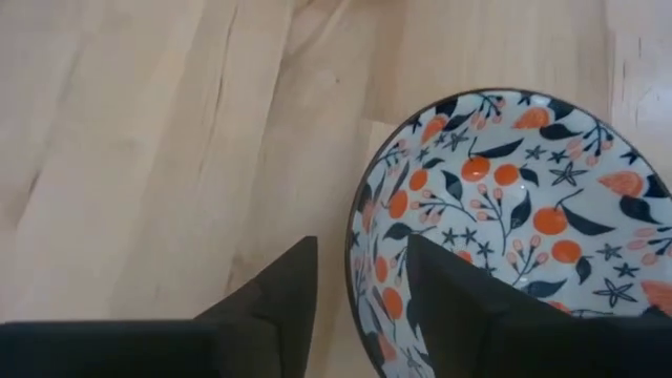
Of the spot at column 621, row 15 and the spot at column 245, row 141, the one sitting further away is the spot at column 621, row 15.
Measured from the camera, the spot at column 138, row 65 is 16.8 cm away.
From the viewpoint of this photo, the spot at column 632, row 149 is 12.1 cm away.
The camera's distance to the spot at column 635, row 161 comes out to 12.2 cm.
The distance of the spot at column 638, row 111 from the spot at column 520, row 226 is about 11.6 cm.
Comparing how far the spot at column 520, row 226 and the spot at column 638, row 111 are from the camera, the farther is the spot at column 638, row 111.
